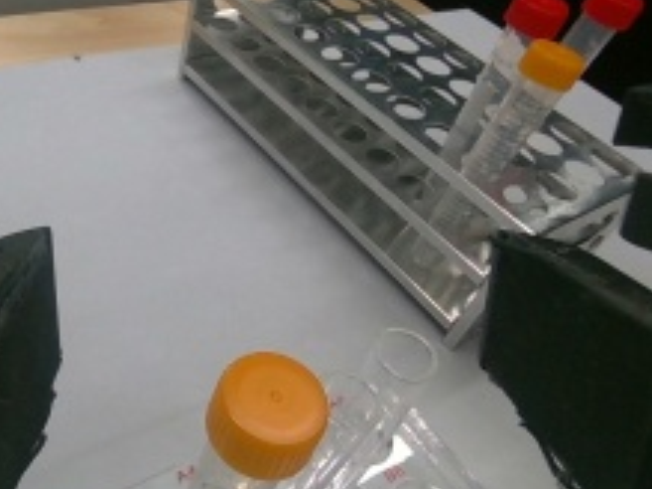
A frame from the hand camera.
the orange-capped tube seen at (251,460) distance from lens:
11 centimeters
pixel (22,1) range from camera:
186 centimeters
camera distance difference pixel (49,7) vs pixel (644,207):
166 centimeters
